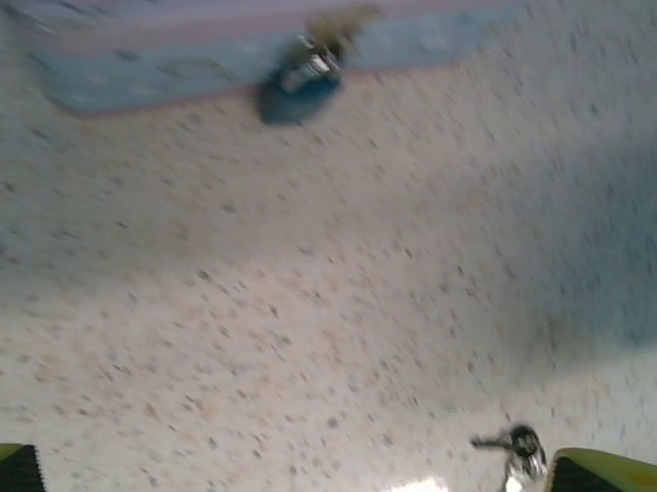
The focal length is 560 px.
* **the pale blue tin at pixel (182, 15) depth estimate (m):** 0.133
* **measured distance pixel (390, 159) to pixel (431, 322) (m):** 0.068
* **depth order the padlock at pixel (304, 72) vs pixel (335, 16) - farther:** padlock at pixel (304, 72)
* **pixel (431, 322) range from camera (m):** 0.227
